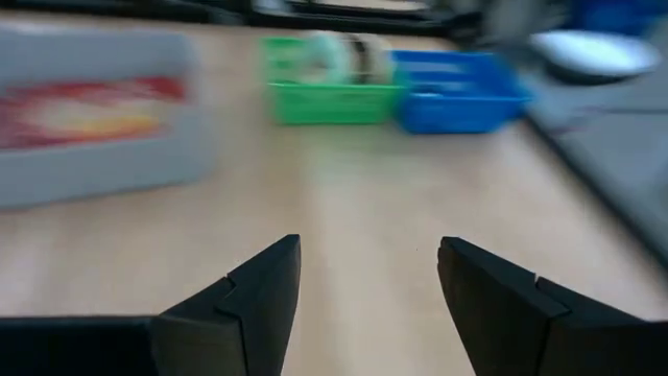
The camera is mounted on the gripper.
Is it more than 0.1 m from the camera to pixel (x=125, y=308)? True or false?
True
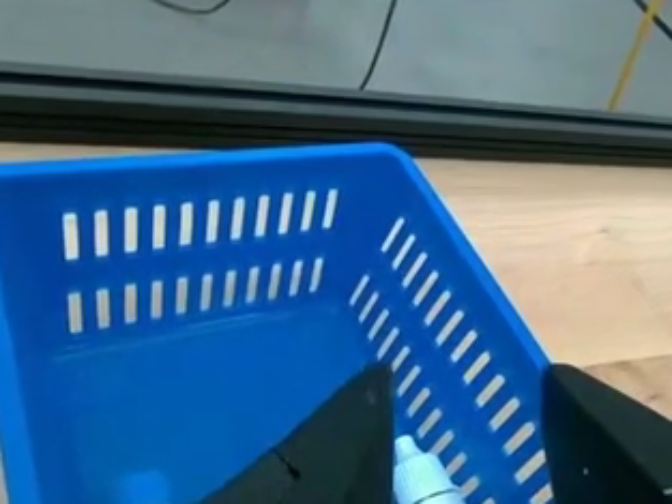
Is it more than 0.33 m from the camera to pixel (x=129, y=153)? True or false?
False
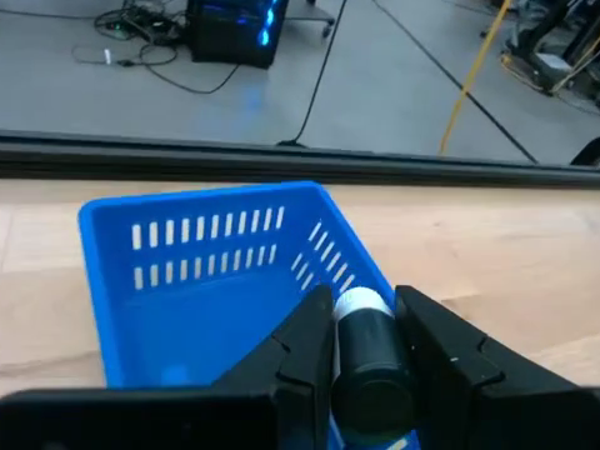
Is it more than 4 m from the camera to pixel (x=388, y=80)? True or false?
False
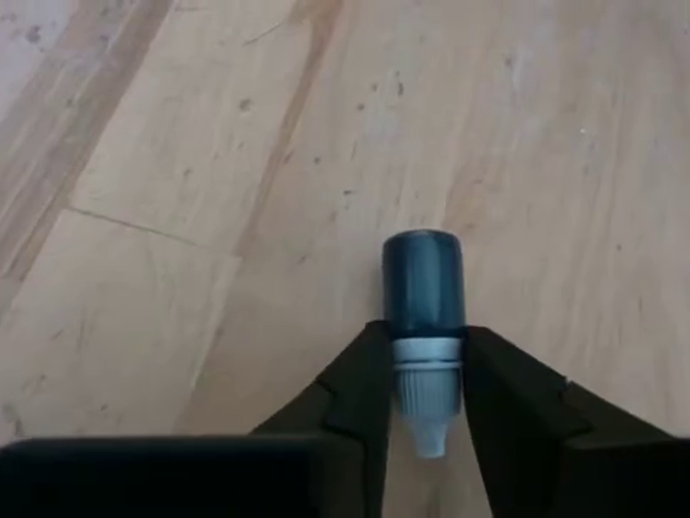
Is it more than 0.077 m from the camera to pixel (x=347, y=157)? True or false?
True
